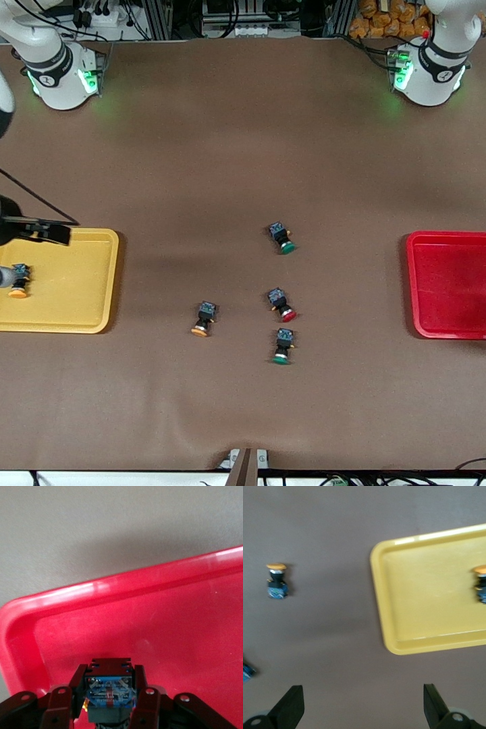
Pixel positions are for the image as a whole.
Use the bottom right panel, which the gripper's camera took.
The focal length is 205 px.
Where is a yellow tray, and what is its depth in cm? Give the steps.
Location: (418, 581)
Opposite edges: (451, 530), (469, 646)
Apparent span = √((469 − 451)² + (646 − 530)²) = 117 px
Real span ≈ 26.3 cm
Depth = focal length × real span ÷ apparent span = 205 × 26.3 ÷ 117 = 46.1 cm
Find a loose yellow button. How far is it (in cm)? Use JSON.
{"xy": [276, 582], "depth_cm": 45.6}
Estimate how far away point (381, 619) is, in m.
0.494
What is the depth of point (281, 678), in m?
0.562
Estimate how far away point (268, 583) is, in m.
0.455
